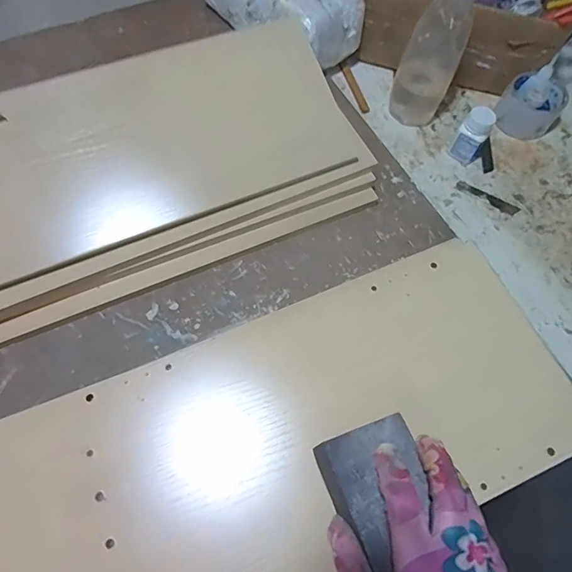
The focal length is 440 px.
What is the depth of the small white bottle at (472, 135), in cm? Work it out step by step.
Endpoints: (483, 106), (483, 173)
Real span ≈ 9.4 cm
Apparent span = 173 − 106 = 67 px
Distance = focal length × real span / apparent span = 440 × 9.4 / 67 = 61.7 cm
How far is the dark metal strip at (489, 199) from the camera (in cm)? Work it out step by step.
Endpoints: (456, 184), (517, 212)
Real span ≈ 9.6 cm
Apparent span = √((517 − 456)² + (212 − 184)²) = 67 px
Distance = focal length × real span / apparent span = 440 × 9.6 / 67 = 63.0 cm
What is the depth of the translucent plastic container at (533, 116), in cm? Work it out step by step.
Endpoints: (550, 79), (510, 137)
Real span ≈ 10.6 cm
Apparent span = √((550 − 510)² + (137 − 79)²) = 70 px
Distance = focal length × real span / apparent span = 440 × 10.6 / 70 = 66.6 cm
